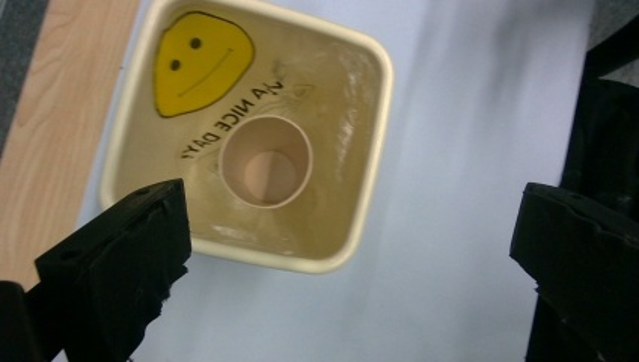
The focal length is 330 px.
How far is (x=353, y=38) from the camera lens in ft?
0.680

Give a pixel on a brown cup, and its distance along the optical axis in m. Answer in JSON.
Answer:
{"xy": [265, 162], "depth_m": 0.328}

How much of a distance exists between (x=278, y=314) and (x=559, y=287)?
29.9cm

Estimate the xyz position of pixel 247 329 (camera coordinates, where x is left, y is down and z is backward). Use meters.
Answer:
(0.073, 0.150, -0.331)

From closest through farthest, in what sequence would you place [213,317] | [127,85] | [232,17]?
[127,85] → [232,17] → [213,317]

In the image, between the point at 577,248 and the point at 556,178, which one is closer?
the point at 577,248

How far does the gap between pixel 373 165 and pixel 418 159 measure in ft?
0.566

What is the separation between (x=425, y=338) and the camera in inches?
13.85

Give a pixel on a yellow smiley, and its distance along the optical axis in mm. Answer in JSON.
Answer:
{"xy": [201, 61], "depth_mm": 235}

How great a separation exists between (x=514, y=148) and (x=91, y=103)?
0.466m

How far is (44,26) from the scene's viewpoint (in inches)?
13.50

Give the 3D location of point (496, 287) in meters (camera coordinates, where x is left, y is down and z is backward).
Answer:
(-0.198, 0.119, -0.364)

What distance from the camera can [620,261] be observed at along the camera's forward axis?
0.062 metres

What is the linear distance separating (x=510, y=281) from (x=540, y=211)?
0.344 metres

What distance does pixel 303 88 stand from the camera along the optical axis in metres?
0.279

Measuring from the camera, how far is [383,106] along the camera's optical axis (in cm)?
20.9

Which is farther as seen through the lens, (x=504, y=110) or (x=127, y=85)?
(x=504, y=110)

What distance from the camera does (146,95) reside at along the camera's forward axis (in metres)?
0.206

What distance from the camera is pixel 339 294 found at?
344mm
